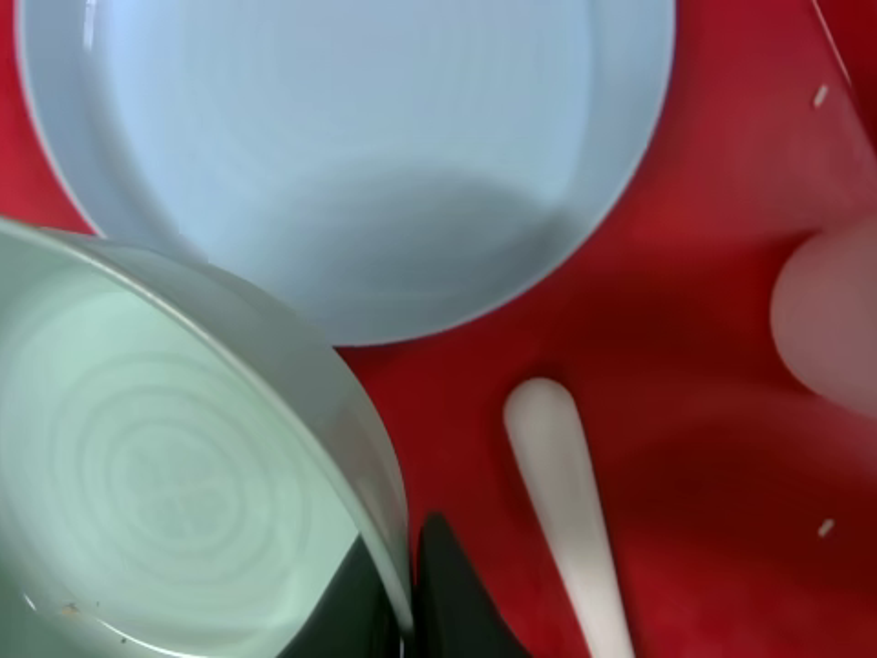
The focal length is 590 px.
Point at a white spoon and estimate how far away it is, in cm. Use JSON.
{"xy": [541, 413], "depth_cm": 18.0}
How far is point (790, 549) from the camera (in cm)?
18.8
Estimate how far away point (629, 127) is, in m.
0.17
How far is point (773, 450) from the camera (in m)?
0.19
